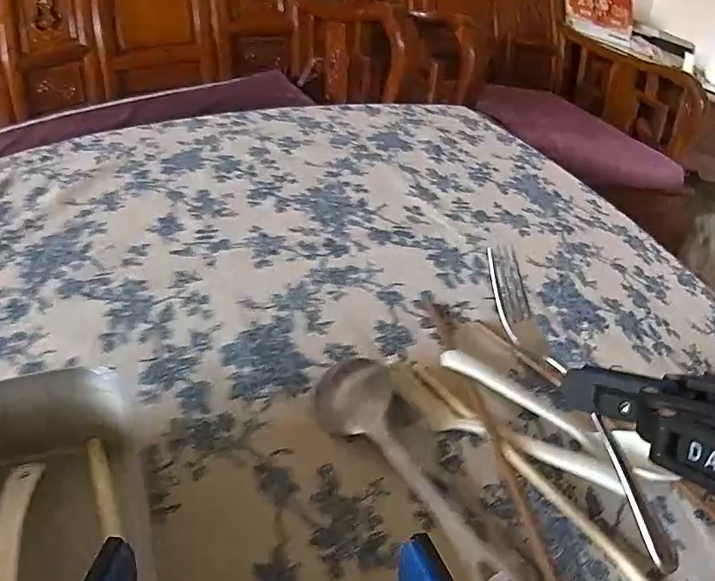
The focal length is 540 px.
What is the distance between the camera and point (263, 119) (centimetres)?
Looks like 65 centimetres.
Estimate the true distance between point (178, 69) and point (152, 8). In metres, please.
Somewhere around 0.17 metres.
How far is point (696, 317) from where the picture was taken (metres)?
It's about 0.41 metres away.
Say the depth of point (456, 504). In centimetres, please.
The depth is 24 centimetres.
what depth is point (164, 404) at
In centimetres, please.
Depth: 27 centimetres.
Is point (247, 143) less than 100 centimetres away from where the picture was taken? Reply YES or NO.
YES.
